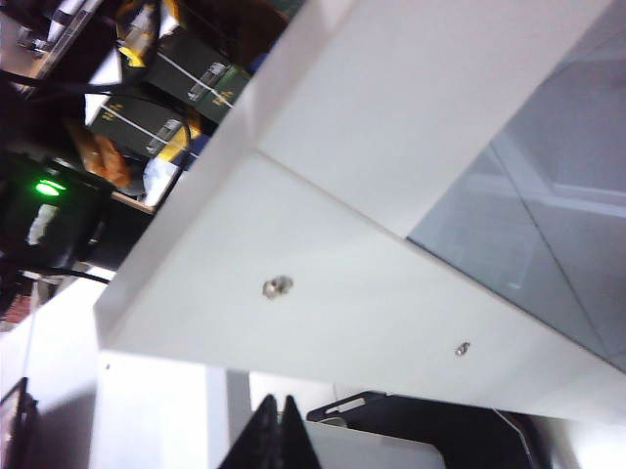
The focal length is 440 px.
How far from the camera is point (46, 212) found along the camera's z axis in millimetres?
317

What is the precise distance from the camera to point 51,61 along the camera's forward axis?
5.067ft

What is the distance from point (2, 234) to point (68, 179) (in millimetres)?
57

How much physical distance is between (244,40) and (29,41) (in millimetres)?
728

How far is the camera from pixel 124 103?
1490 mm

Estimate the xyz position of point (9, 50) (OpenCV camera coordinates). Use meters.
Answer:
(-1.047, -0.620, 1.501)

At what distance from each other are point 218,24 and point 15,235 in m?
1.43

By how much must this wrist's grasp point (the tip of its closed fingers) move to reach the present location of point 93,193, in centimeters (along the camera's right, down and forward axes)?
(-15.9, -6.6, 23.7)

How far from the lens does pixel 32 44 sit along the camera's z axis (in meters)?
1.53

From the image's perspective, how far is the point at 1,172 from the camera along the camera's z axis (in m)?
0.30

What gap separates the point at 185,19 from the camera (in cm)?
143.1

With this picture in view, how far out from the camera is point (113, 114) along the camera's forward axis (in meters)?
1.51

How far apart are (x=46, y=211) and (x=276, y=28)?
1.53 metres

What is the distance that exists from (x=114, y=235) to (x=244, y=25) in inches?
57.09

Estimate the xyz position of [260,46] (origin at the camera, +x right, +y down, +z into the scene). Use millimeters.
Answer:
(-213, -686, 1640)

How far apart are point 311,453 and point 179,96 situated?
159.8cm

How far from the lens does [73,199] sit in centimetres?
32.3

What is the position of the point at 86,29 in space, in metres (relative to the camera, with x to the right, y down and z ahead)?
(-0.781, -0.685, 1.503)

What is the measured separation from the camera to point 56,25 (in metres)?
1.50
